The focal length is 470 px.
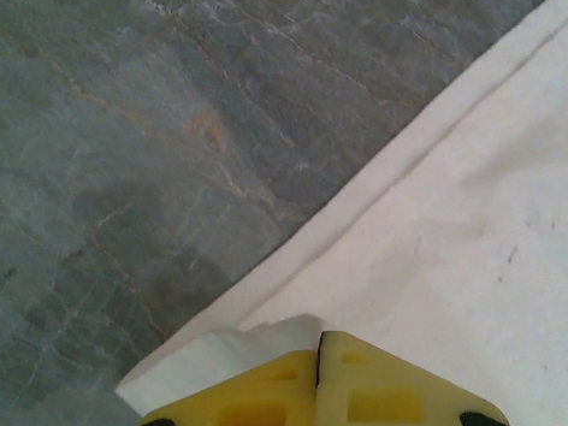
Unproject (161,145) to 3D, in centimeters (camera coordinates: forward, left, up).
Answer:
(19.6, 5.0, 2.8)

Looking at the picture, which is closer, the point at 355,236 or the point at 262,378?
the point at 262,378

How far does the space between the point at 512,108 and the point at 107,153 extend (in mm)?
208

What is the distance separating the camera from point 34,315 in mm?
183

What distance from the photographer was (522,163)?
0.255 m

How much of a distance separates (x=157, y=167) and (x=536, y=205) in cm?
20.4

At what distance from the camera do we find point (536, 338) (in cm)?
25.8

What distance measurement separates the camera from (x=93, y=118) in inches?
7.38

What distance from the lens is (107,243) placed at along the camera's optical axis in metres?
0.190

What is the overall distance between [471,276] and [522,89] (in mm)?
109

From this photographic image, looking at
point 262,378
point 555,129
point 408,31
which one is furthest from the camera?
point 555,129

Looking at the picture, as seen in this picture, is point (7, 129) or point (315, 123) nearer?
point (7, 129)

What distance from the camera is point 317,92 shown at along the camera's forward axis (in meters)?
0.216

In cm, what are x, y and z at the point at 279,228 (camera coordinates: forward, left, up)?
(21.2, 0.2, -0.6)

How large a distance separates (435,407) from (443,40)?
0.705ft

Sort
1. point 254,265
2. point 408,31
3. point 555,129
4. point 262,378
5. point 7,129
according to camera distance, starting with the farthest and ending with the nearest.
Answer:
point 555,129 → point 408,31 → point 254,265 → point 7,129 → point 262,378

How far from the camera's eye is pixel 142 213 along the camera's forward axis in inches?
7.63

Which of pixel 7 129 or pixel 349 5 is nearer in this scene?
pixel 7 129

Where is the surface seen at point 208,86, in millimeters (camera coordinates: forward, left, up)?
(201, 32, 54)

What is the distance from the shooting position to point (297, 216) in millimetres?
214

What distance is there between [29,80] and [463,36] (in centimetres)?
20.6

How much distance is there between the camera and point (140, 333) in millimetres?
194

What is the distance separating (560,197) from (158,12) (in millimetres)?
235
